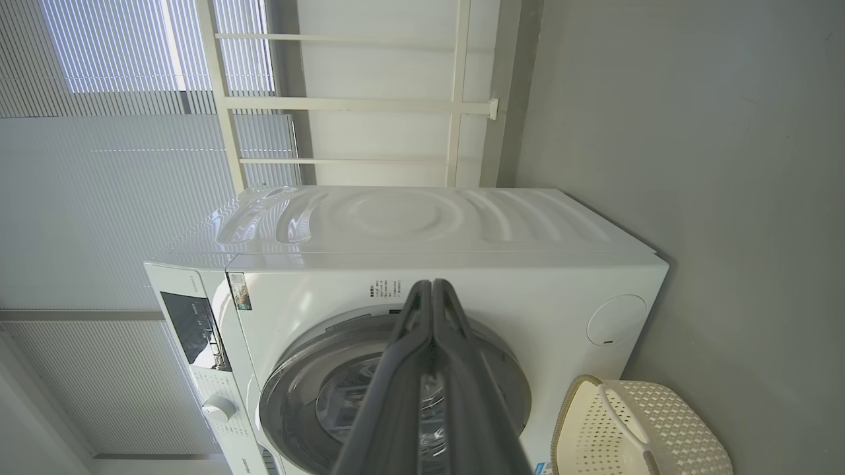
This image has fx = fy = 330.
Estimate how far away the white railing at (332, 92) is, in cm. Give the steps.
Actual size ≈ 80.9 cm
Opposite edges: (214, 96), (463, 88)
Apparent size = sqrt((463 - 214)^2 + (96 - 88)^2) = 249 px
Distance = focal length * actual size / apparent size = 330 * 80.9 / 249 = 107.2 cm
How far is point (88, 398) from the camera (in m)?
1.53
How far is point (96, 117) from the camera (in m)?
1.03
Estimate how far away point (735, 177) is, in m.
0.42
